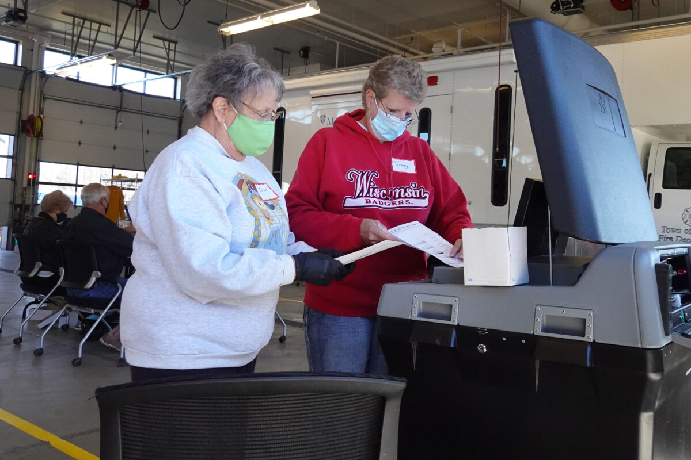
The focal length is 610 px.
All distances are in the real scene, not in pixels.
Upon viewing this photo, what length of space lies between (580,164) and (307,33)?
13435 mm

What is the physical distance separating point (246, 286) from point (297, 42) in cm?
1425

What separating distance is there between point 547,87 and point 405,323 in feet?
1.90

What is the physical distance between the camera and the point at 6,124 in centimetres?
1525

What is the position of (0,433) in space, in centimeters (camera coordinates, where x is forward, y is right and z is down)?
(294, -166, 98)

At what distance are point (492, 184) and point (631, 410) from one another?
454cm

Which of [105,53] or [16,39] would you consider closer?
[105,53]

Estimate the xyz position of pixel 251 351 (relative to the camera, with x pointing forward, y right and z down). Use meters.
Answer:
(1.35, -0.21, 0.27)

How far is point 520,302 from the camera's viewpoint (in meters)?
1.19

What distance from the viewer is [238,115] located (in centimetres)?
146

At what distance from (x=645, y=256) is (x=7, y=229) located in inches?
675

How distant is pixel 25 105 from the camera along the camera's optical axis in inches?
611

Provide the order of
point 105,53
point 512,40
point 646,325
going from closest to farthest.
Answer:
point 646,325, point 512,40, point 105,53

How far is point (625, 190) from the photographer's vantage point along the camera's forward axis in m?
1.43

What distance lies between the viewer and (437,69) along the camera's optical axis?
5.80 metres

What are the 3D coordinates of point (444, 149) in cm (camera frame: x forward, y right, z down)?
(582, 94, -77)

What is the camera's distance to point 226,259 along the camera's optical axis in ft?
4.00

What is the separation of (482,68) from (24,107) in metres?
13.8

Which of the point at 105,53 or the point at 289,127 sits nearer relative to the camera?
the point at 289,127

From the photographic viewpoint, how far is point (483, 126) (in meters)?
5.56

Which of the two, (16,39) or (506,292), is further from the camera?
(16,39)

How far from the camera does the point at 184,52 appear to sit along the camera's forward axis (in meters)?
16.0

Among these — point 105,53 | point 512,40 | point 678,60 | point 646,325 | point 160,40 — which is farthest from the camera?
point 160,40
